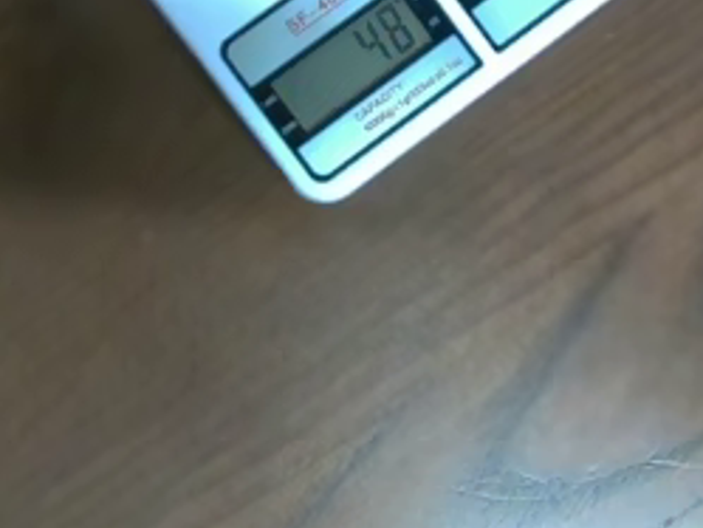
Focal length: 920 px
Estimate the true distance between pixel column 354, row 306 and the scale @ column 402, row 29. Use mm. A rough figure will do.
~92 mm
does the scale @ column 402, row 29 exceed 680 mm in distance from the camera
no
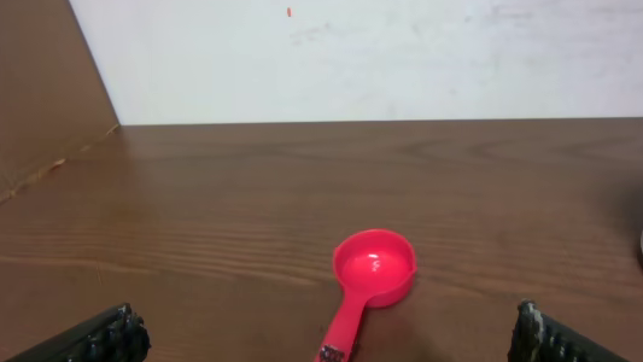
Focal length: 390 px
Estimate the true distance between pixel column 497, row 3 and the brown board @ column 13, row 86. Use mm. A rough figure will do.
~649 mm
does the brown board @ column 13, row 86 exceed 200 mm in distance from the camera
yes
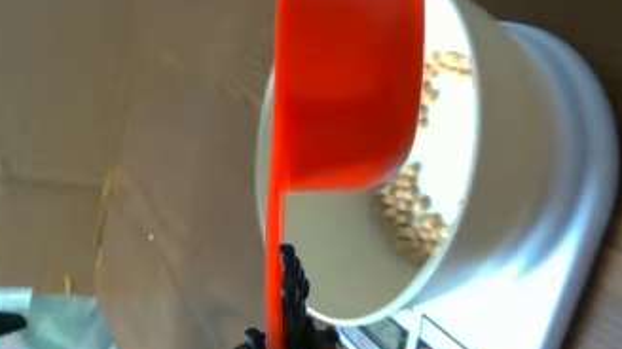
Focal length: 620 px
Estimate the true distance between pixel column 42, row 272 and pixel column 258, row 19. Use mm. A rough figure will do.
~681 mm
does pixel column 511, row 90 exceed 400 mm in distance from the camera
no
